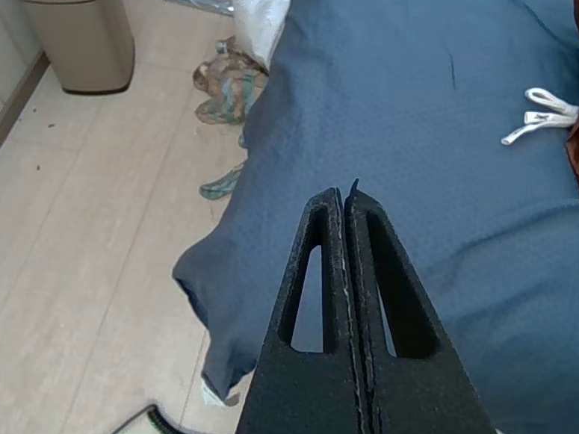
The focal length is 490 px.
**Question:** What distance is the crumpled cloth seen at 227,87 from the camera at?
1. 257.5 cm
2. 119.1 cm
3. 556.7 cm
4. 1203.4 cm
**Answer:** 2

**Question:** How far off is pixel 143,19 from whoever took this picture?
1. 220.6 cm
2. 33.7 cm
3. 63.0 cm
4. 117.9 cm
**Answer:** 4

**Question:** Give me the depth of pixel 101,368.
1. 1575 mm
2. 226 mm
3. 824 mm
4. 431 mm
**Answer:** 3

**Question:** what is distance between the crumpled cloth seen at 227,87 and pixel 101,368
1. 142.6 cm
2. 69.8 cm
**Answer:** 2

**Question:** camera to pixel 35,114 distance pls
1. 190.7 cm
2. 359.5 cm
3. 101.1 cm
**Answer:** 3

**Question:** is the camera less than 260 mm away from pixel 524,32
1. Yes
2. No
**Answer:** 2

